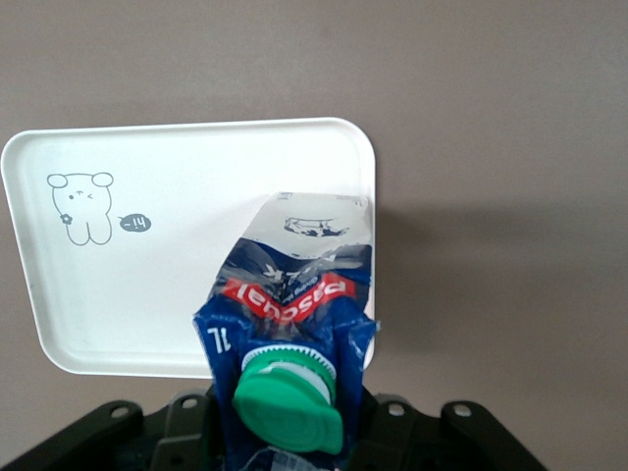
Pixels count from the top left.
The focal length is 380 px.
- Looking from the camera, how much further away is the tray located at (146, 274) than the green cap located at (288, 397)?
- Depth difference is 23.4 cm.
- Need depth of the milk located at (294, 294) from the camera.
- Its depth is about 12.9 cm.
- How much distance separates the camera from the surface at (342, 33)?
- Approximately 27.7 cm.
- What is the depth value of the surface at (10, 343)?
- 36.9 cm.
- depth from camera for the surface at (425, 226)
- Somewhere near 30.3 cm.
